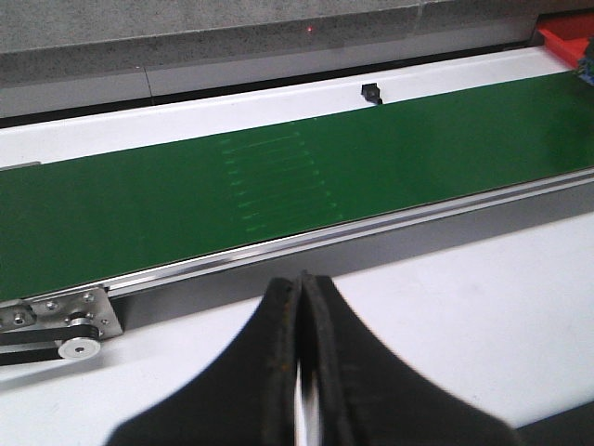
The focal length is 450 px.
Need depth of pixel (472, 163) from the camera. roughly 16.6in
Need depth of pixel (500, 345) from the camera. roughly 14.6in
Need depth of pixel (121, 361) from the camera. roughly 14.2in
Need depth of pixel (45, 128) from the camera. roughly 22.5in
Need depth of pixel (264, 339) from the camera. roughly 3.4in
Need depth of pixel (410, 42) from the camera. roughly 26.0in
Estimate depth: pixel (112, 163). roughly 16.6in
